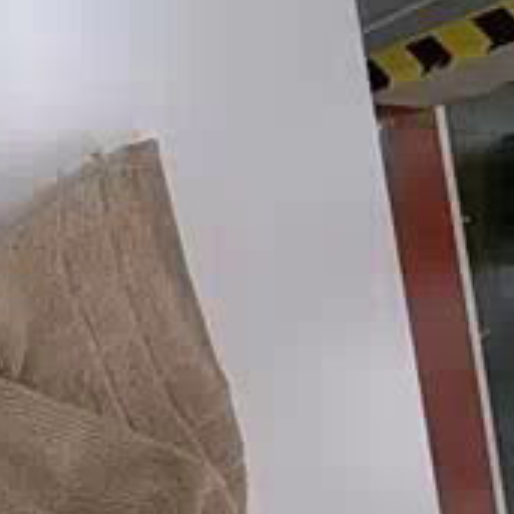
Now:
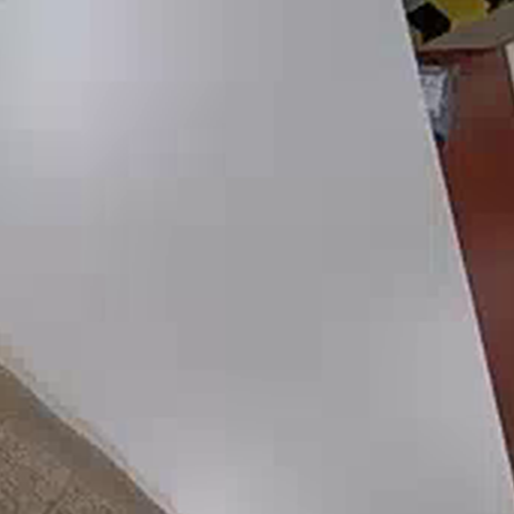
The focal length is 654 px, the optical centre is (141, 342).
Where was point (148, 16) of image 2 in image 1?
[186, 18]
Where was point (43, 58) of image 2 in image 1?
[116, 35]
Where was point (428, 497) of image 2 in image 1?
[363, 424]
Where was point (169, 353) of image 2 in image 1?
[187, 267]
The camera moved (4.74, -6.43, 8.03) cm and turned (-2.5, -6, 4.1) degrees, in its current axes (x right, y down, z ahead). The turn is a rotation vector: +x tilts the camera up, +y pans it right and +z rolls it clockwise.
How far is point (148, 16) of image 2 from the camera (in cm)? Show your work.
Match in image 1: (186, 18)
Lens distortion: small
With the camera's turn undone = (186, 18) rotated by (2.5, 6, -4.1) degrees = (232, -27)
Parallax in x = 232 - 148 = 84 px
Pixels from centre = 232 - 141 = 91 px
Depth = (focal length × move right - pixels from centre × move ahead) / parallax = (654 × 4.74 - 91 × 8.03) / 84 = (3099.96 - 730.73) / 84 = 2369.23 / 84 = 28.2 cm
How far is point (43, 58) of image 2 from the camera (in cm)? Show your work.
Match in image 1: (116, 35)
Lens distortion: small
With the camera's turn undone = (116, 35) rotated by (2.5, 6, -4.1) degrees = (161, 0)
Parallax in x = 161 - 43 = 118 px
Pixels from centre = 161 - 141 = 20 px
Depth = (focal length × move right - pixels from centre × move ahead) / parallax = (654 × 4.74 - 20 × 8.03) / 118 = (3099.96 - 160.6) / 118 = 2939.36 / 118 = 24.9 cm
